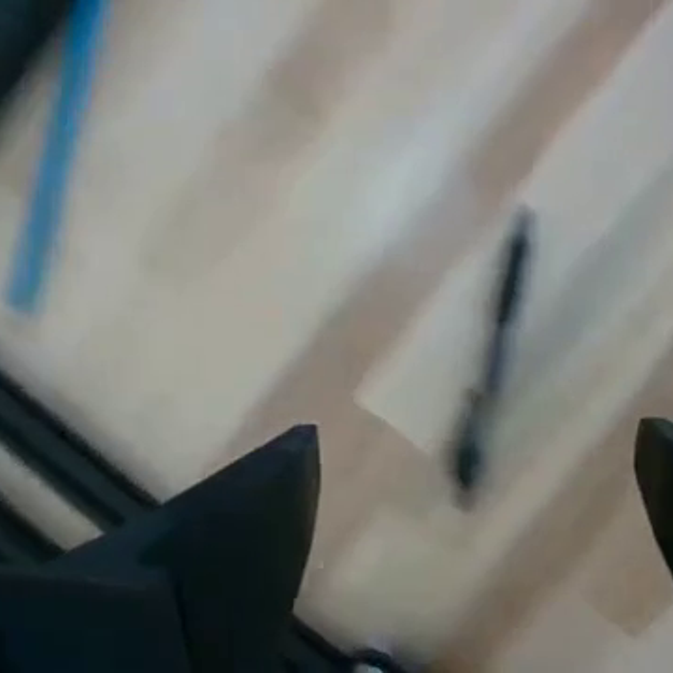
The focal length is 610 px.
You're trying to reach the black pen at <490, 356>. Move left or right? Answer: Right
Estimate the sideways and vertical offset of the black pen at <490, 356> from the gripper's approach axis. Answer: Right 23 mm; down 48 mm
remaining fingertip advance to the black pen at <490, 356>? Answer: About 169 mm
